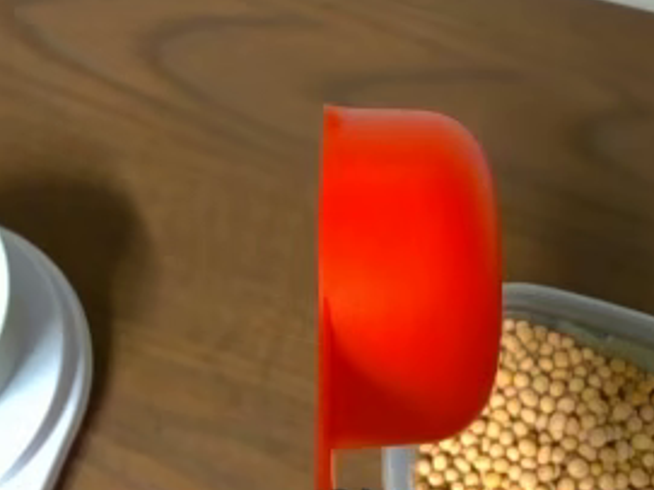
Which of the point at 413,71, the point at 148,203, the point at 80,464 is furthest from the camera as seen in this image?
the point at 413,71

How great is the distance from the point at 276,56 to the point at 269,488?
0.238 meters

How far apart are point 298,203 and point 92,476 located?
16.8cm

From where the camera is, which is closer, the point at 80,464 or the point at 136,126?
the point at 80,464

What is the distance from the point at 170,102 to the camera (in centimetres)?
43.6

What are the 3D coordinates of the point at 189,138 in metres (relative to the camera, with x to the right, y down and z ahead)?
(-0.074, -0.057, 0.427)

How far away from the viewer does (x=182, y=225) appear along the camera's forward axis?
1.329ft

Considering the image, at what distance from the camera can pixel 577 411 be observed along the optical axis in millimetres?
308

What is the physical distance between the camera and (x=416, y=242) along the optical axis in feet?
0.332

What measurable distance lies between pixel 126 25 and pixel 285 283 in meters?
0.186

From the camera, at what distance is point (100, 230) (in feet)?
1.323

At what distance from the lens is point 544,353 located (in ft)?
1.042

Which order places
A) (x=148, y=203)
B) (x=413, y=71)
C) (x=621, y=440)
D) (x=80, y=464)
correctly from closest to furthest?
1. (x=621, y=440)
2. (x=80, y=464)
3. (x=148, y=203)
4. (x=413, y=71)

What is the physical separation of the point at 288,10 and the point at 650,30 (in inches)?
8.19

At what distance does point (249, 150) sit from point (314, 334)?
4.28 inches

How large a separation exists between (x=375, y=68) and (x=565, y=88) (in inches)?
4.17

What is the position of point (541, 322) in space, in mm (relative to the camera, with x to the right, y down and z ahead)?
(87, 32, 319)

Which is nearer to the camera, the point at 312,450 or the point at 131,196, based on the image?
the point at 312,450

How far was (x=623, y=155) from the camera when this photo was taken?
1.391ft

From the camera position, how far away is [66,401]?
1.114 feet

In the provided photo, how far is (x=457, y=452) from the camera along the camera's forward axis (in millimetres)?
300

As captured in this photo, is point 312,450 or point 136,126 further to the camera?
point 136,126

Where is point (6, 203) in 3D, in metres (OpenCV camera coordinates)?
(-0.168, -0.021, 0.410)
